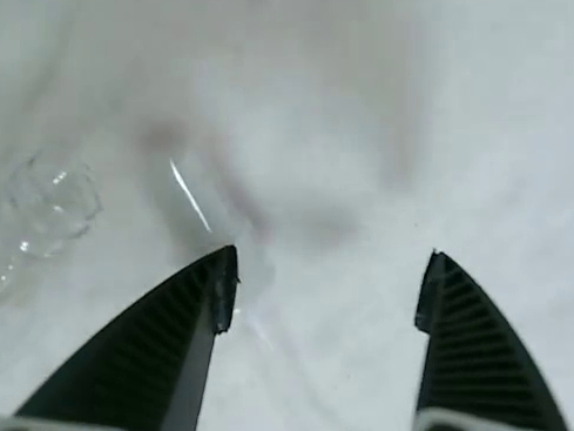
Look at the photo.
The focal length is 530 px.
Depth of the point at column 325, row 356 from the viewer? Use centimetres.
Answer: 16.7 cm
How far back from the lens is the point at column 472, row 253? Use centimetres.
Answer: 15.2 cm
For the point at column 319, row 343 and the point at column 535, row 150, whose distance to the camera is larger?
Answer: The point at column 319, row 343
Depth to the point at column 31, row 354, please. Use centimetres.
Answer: 15.7 cm
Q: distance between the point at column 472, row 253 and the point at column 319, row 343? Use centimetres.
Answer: 5.3 cm
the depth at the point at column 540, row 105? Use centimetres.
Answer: 13.4 cm
